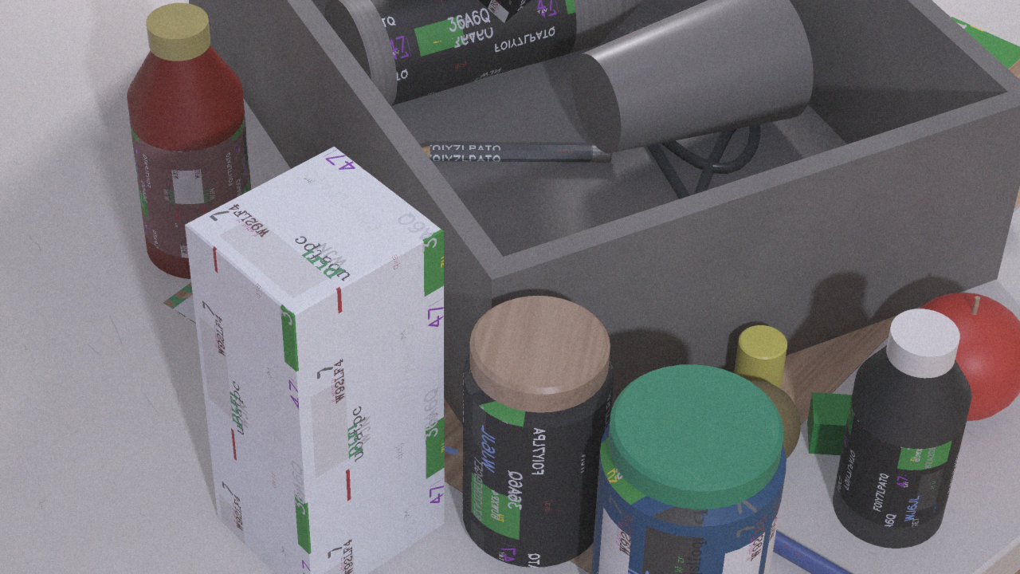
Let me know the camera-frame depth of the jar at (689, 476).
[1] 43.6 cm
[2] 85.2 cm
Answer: [2] 85.2 cm
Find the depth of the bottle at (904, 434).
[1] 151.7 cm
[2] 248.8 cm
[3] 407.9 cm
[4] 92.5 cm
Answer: [4] 92.5 cm
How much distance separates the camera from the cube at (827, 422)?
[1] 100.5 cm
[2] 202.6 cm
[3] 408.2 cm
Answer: [1] 100.5 cm
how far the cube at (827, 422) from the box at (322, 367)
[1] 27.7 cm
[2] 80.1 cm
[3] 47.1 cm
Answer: [1] 27.7 cm
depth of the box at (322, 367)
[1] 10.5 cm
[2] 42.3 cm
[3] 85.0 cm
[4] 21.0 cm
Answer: [3] 85.0 cm
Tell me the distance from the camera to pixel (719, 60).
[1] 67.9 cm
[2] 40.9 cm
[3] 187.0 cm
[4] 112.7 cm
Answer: [4] 112.7 cm
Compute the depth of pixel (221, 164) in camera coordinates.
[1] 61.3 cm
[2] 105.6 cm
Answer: [2] 105.6 cm
